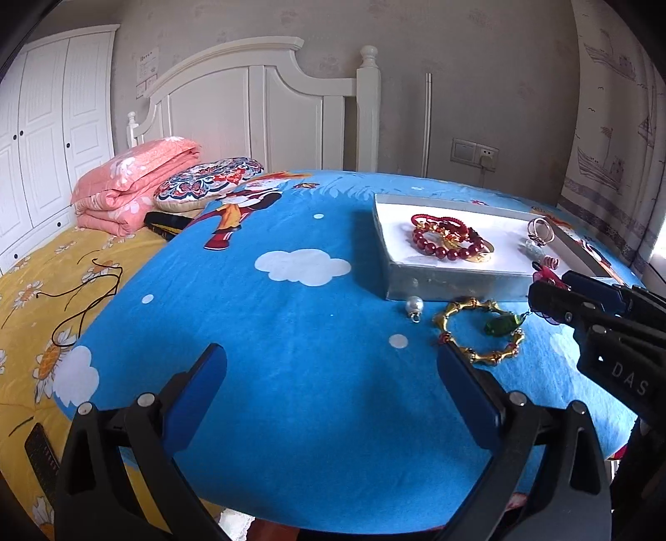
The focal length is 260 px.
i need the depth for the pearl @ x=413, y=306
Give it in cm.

17.7 centimetres

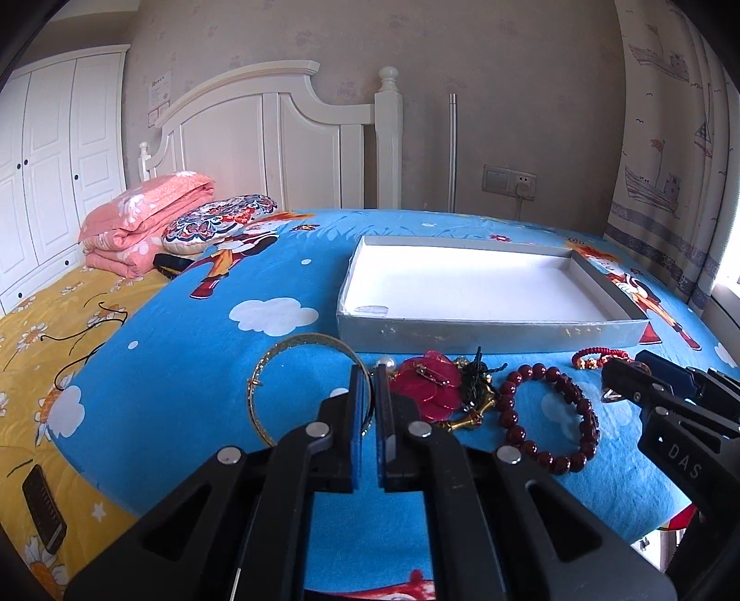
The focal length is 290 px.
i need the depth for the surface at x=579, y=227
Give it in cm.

73.9 centimetres

